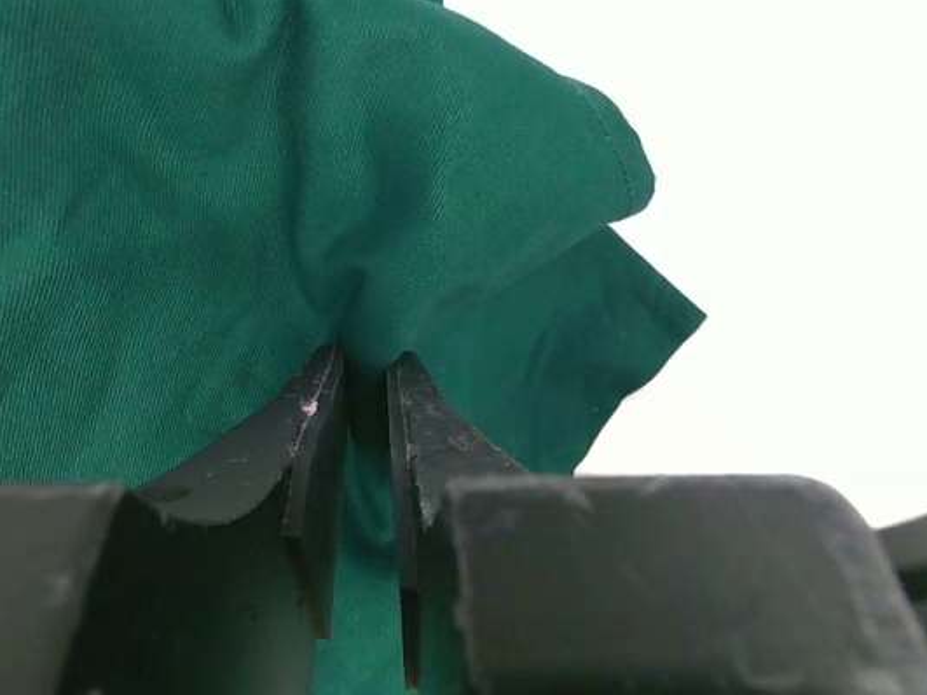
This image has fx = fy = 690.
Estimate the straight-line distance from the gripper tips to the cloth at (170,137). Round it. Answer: approximately 6 cm
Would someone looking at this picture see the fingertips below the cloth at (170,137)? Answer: yes
